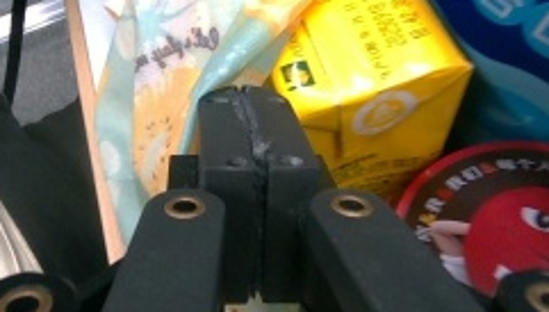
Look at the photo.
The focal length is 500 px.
Which one is closer up, the spot at x=381, y=247 or the spot at x=92, y=203?
the spot at x=381, y=247
Is the gap between the camera and the spot at x=10, y=153 smaller than 20cm? (yes/no)
no
What's the camera depth reading for the spot at x=379, y=7 in cm?
11.3cm
How far from the camera would you say the spot at x=251, y=64 is in cm?
9.9cm
